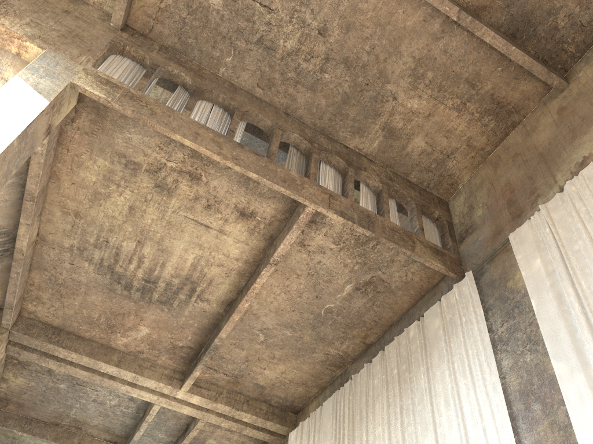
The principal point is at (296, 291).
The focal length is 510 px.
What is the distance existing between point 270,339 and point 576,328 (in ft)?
24.5

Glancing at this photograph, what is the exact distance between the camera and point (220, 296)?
12.0 m

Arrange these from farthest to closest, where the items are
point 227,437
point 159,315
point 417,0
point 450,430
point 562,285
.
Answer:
1. point 227,437
2. point 159,315
3. point 417,0
4. point 450,430
5. point 562,285

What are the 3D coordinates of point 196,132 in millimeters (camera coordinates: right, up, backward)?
(-1752, 2771, -8875)

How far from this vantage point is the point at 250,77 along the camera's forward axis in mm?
10558

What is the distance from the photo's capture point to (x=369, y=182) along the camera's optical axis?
11.3 m

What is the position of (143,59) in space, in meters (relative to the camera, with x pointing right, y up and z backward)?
(-2.93, 4.44, -9.77)

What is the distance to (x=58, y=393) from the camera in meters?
15.6

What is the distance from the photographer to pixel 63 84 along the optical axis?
7.91 metres

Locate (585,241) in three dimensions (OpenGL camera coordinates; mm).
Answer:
(4317, 730, -7611)

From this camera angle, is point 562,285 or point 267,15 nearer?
point 562,285

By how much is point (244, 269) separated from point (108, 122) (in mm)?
4057

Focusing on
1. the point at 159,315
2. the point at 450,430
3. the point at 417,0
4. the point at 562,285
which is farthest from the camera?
the point at 159,315

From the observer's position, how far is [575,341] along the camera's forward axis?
23.2 ft

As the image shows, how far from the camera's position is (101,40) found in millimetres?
9215

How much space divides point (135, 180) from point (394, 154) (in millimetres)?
5658

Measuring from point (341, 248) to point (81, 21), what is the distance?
648cm

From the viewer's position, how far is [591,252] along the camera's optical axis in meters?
7.41

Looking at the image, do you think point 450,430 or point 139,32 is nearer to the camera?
point 450,430

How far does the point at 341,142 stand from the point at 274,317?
14.4 feet

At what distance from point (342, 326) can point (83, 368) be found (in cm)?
712

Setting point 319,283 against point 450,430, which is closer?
point 450,430

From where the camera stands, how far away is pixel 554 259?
26.4 ft
